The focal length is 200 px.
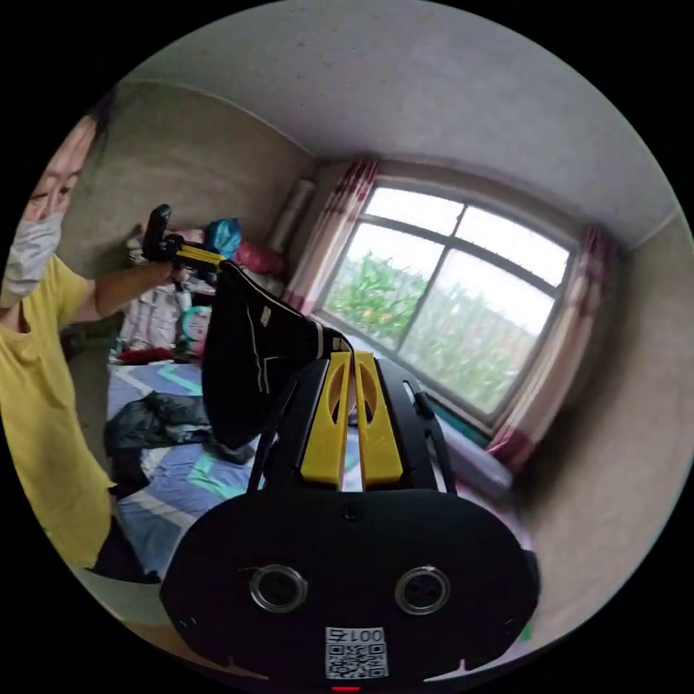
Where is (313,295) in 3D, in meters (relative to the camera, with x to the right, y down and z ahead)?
(-0.370, -0.674, 2.301)

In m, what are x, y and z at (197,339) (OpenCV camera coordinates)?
(-0.931, -0.087, 1.092)

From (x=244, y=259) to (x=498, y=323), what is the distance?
2.575 meters

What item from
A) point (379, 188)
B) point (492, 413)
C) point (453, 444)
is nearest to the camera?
point (453, 444)

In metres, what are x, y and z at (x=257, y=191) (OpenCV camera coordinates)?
(-1.138, -2.106, 2.013)

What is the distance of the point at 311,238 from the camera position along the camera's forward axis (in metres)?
2.252

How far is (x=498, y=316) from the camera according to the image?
1.453 meters

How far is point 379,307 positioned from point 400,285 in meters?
0.315

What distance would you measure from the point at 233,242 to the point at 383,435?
228.7cm

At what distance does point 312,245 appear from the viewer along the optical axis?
7.329 feet

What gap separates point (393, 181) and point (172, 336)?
2603 mm

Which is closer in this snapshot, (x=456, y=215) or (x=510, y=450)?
(x=510, y=450)

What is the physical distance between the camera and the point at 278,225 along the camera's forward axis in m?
2.498

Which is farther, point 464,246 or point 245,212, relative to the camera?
point 245,212

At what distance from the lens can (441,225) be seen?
1.658 metres

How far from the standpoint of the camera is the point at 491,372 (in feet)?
4.915

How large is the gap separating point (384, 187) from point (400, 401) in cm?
277.6

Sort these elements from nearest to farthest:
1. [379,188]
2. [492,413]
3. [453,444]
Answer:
[453,444] → [492,413] → [379,188]

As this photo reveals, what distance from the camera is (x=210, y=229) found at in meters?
1.576

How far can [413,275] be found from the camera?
188.1 cm

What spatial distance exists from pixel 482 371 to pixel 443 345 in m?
0.432

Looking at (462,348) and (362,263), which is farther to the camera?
(362,263)

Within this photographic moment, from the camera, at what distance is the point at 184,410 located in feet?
2.130
